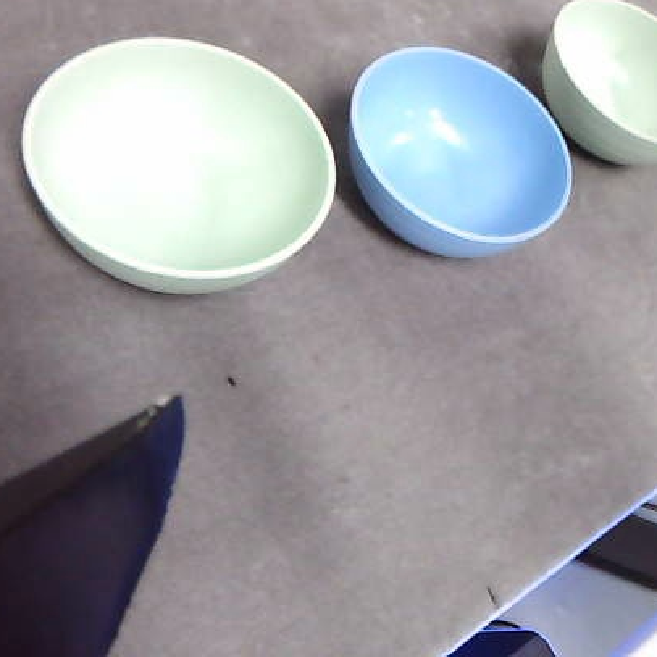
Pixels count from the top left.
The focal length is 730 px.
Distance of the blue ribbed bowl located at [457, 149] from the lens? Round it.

approx. 47 cm

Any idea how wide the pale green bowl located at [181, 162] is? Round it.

approx. 14 cm

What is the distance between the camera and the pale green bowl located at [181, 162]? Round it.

approx. 39 cm

